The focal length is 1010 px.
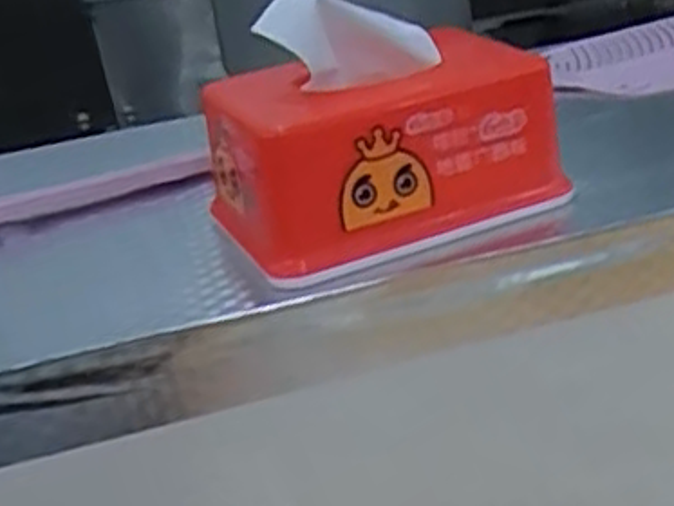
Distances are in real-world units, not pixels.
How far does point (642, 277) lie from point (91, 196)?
11.64 inches

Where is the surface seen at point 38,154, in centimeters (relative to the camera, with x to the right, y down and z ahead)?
(-19.3, -6.4, 67.0)

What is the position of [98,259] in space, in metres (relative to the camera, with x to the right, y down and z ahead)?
(-0.131, 0.004, 0.565)

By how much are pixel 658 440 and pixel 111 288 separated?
12.21 inches

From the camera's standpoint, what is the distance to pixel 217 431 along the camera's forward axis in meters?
0.454

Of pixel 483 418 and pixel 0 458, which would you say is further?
pixel 483 418

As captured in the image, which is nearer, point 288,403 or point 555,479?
point 288,403

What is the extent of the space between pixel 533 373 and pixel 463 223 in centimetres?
8.6

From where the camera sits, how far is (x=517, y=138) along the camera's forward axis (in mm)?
468

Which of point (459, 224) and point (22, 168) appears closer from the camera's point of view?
point (459, 224)

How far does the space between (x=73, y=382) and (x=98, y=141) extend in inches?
11.62

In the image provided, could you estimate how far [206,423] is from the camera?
451mm

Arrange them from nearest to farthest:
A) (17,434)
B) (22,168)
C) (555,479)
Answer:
(17,434) < (555,479) < (22,168)

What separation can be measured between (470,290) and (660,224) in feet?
0.316

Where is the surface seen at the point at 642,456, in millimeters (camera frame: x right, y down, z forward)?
(163, 109, 530)

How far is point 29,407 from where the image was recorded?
0.427 meters

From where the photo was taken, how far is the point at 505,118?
0.462 meters

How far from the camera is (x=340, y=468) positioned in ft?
1.610

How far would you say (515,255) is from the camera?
46.2 centimetres

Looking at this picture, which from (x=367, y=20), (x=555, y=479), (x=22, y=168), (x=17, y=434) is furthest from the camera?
(x=22, y=168)

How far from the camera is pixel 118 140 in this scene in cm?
69.7

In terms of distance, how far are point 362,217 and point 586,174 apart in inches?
5.50

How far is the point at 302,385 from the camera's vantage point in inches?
17.92
